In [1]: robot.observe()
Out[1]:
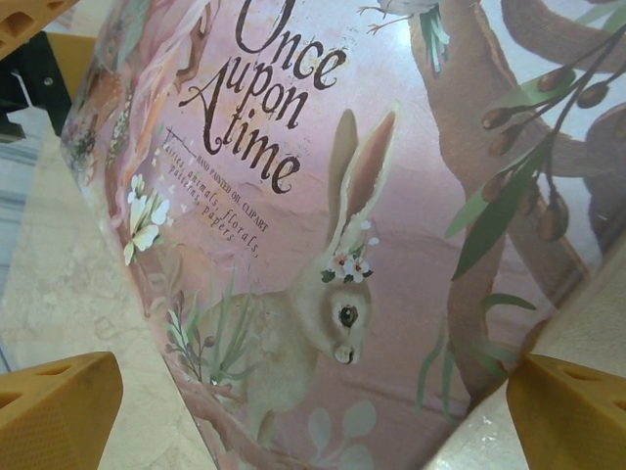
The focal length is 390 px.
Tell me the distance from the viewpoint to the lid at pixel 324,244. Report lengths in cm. 9.5 centimeters
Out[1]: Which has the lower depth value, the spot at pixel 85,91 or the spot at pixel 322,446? the spot at pixel 322,446
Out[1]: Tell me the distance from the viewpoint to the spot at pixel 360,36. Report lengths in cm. 9.9 centimeters
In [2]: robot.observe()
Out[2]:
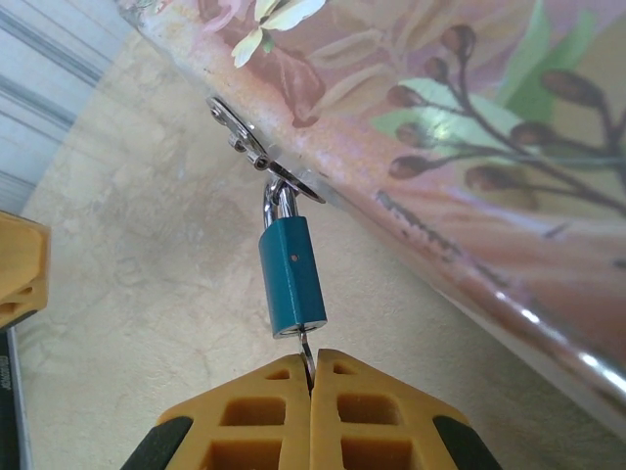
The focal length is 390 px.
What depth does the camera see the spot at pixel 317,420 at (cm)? 6.3 centimeters
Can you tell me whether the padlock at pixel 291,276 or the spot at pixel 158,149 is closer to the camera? the padlock at pixel 291,276
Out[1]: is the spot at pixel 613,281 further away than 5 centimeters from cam yes
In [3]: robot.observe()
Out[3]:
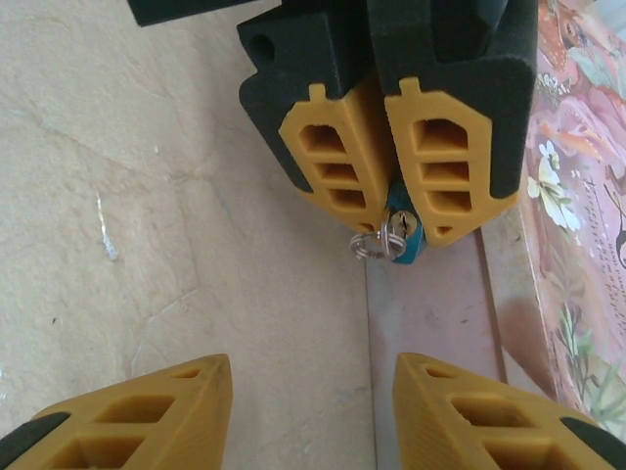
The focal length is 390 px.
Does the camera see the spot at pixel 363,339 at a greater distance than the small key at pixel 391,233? yes
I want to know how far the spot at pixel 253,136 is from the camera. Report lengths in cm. 17.9 centimeters
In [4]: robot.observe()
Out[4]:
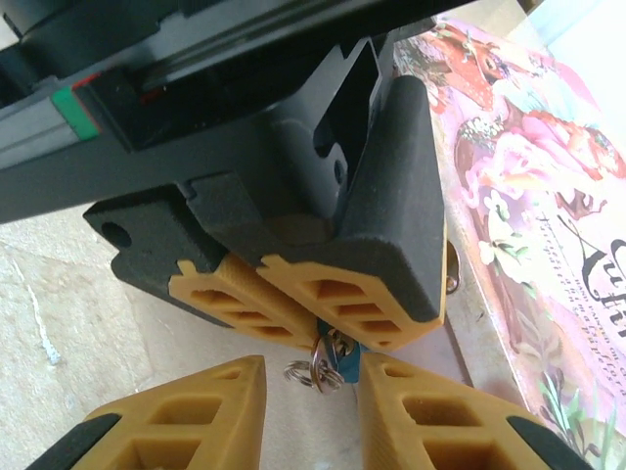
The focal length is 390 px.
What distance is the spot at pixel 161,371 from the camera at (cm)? 14.4 centimeters
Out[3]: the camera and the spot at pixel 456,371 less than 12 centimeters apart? yes
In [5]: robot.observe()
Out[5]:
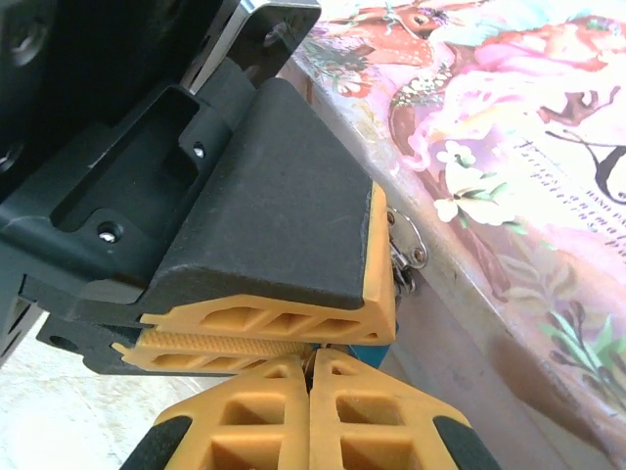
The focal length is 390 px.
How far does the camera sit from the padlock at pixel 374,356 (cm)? 10.3 centimeters
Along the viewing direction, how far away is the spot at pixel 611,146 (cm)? 13.9 centimeters
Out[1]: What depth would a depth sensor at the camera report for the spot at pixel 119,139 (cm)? 16.5 centimeters
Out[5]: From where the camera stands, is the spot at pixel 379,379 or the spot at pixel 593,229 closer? the spot at pixel 379,379
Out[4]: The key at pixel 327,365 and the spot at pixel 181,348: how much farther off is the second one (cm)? 4.9 centimeters
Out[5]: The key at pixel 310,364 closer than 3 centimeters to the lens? no
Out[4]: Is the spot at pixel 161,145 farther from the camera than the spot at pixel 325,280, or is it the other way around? the spot at pixel 325,280
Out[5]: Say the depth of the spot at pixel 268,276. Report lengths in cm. 6.1 centimeters
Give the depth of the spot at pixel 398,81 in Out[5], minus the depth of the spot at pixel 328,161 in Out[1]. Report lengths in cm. 5.6 centimeters
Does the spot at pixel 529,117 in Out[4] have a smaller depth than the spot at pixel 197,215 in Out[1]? no
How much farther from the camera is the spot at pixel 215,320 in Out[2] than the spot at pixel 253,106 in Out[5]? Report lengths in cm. 10.6 centimeters
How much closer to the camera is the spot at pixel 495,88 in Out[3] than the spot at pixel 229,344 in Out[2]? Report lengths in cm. 11.5 centimeters
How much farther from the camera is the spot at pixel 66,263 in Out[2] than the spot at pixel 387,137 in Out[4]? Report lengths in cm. 26.9 centimeters
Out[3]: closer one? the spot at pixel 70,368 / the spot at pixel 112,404 the spot at pixel 112,404
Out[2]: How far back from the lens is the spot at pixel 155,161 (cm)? 30.1 centimeters
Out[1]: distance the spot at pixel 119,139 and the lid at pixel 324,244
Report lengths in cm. 11.8 centimeters
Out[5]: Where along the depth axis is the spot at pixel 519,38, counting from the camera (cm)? 17.8 centimeters
